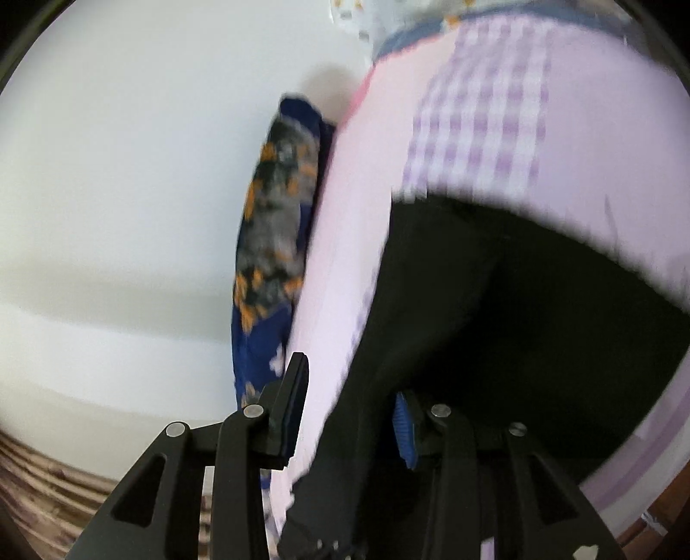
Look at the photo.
Query: Guess how far the white wall at <130, 172> is from the lens. Report lengths in centimeters. No need to be exact. Return JSON.
Result: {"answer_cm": 40}
Query: please estimate depth for the spot at pixel <548, 250>
Report lengths in centimeters. No need to be exact. Return JSON.
Result: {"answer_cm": 10}
Query: How far away from the viewer does the spot at pixel <316, 320> sit? Report lengths in centimeters. No need to be exact. Return JSON.
Result: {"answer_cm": 41}
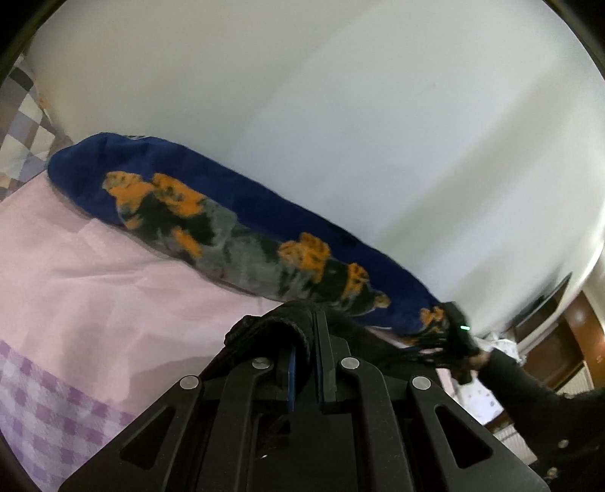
Query: Guess how far the sheet at <114, 273> is from the lens. Report lengths in centimeters. No need to be exact. Return JSON.
Result: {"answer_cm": 16}
Query: please estimate depth for the blue blanket at <265, 212>
Report lengths in centimeters. No need to be exact. Return JSON.
Result: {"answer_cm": 27}
Query: How far away from the viewer does the spot at pixel <155, 290> sit? Report lengths in centimeters. No need to be exact. Return JSON.
Result: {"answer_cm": 19}
